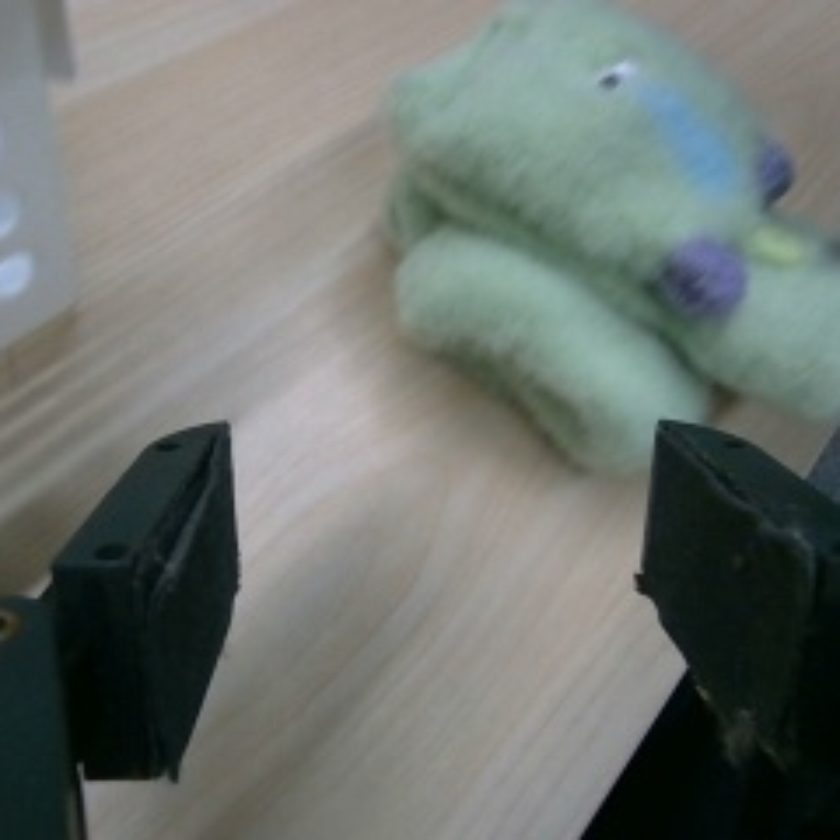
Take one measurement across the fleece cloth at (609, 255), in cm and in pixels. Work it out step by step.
Real size ≈ 8.0 cm
Edge pixels: (470, 370), (762, 131)
Size in the image = √((762 - 470)² + (370 - 131)²) = 377 px
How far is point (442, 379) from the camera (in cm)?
16.9
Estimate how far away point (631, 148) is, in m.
0.142
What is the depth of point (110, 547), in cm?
6.9
